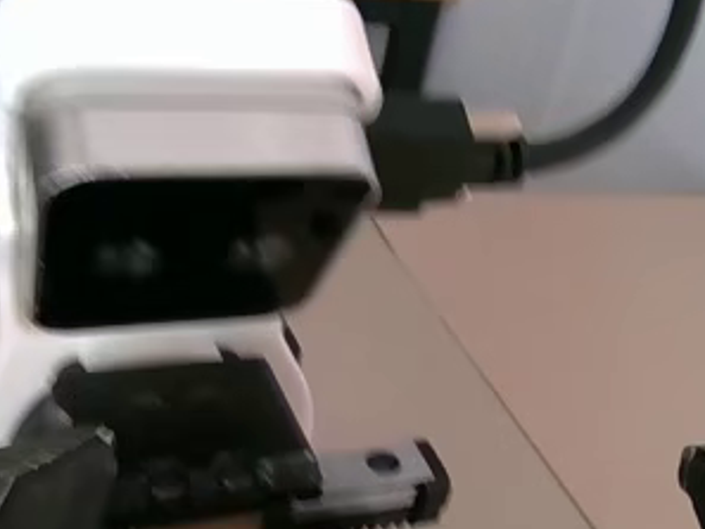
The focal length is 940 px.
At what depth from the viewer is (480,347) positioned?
1.838 feet

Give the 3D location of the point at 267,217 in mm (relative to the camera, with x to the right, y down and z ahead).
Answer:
(-11, -6, 120)

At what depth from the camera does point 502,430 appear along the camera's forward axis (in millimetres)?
493

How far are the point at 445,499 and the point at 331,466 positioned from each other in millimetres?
23

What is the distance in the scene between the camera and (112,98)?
10.7cm

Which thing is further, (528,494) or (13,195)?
(528,494)

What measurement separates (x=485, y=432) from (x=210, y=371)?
361 mm

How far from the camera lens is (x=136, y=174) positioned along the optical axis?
0.10 metres

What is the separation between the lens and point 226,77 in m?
0.11

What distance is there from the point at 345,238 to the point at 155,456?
0.142 feet

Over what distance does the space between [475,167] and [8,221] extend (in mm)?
71

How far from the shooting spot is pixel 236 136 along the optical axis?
0.11 metres

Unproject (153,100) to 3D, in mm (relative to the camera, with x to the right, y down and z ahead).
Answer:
(-23, -18, 108)

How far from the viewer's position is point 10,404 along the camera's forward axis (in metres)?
0.15

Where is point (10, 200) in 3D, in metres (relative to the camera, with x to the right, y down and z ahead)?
(-0.043, -0.008, 0.117)

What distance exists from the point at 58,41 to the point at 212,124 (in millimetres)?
19

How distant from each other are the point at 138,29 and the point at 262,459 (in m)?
0.07

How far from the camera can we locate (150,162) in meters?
0.11

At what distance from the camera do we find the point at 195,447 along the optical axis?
0.14 m

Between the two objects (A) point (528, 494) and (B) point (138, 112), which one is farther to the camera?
(A) point (528, 494)
